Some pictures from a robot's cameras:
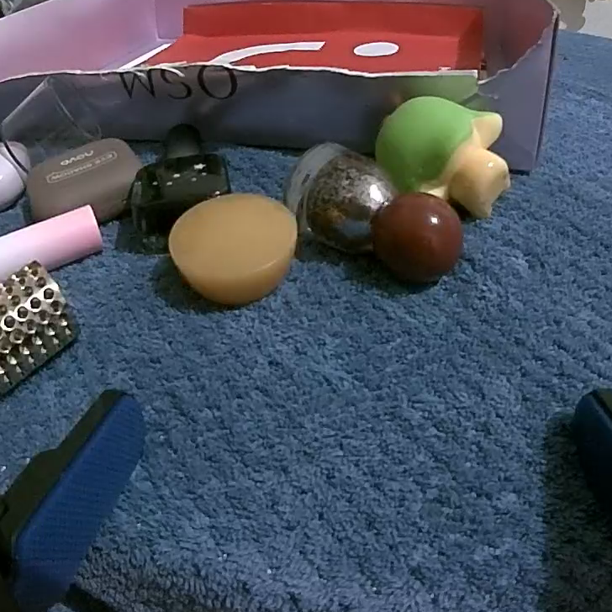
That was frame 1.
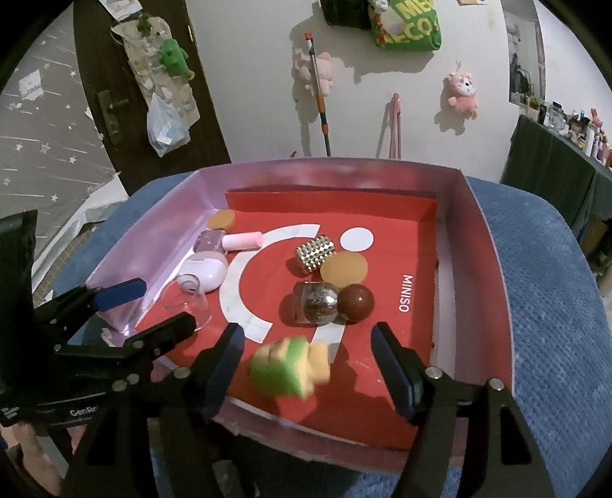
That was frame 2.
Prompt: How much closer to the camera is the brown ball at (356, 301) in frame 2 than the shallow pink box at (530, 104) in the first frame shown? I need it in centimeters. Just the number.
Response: 3.6

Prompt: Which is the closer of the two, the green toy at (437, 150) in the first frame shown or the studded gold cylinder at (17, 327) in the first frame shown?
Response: studded gold cylinder

